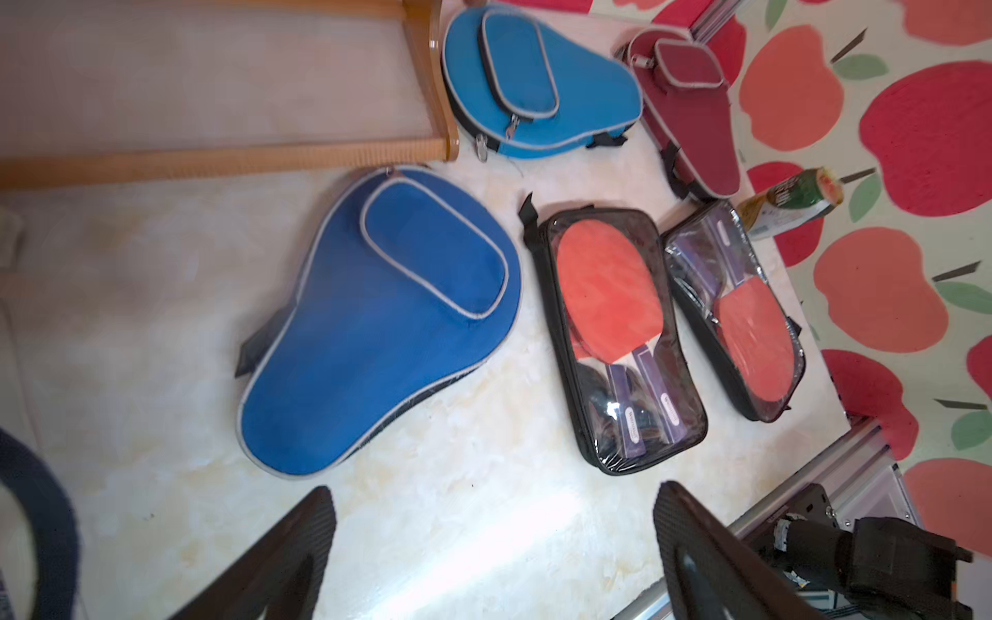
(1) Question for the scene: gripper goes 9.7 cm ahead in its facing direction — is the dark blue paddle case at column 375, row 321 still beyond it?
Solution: yes
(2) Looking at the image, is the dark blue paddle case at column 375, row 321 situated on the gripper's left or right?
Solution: Left, judging by the image.
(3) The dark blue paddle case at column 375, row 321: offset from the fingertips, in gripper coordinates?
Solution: It's 9.5 cm left, 5.5 cm down and 19.0 cm forward.
